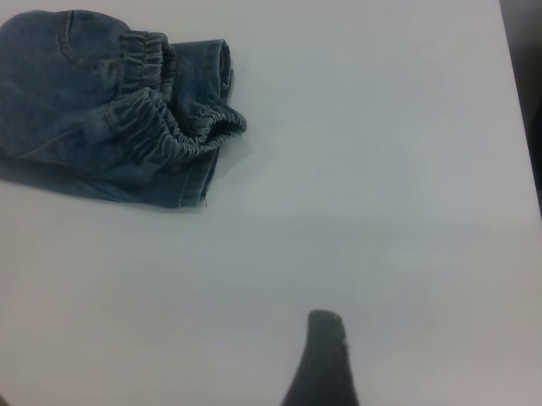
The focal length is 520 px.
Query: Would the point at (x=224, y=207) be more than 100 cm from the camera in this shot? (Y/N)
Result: N
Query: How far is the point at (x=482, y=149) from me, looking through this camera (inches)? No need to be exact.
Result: 21 in
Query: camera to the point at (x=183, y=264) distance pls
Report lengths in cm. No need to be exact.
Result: 46 cm
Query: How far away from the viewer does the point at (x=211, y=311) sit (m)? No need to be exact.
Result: 0.43 m
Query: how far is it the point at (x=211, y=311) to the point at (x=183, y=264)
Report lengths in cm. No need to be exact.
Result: 5 cm
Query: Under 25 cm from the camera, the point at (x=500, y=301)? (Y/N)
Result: N
